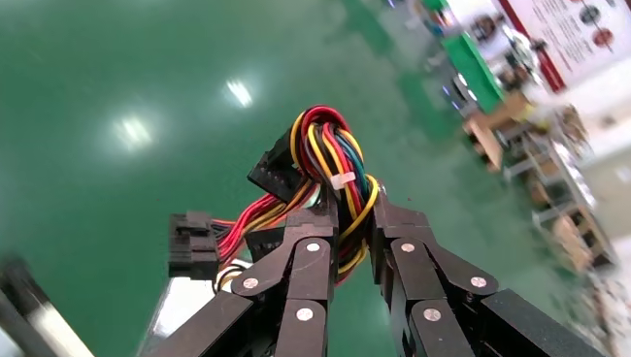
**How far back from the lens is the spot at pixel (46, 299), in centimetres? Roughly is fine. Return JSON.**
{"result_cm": 48}

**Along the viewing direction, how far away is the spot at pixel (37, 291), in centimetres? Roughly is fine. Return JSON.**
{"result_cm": 48}

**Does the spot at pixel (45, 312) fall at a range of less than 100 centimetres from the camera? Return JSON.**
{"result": true}

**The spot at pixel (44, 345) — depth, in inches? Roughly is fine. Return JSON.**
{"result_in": 18}

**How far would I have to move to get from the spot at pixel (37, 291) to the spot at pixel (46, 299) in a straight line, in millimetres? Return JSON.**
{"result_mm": 13}

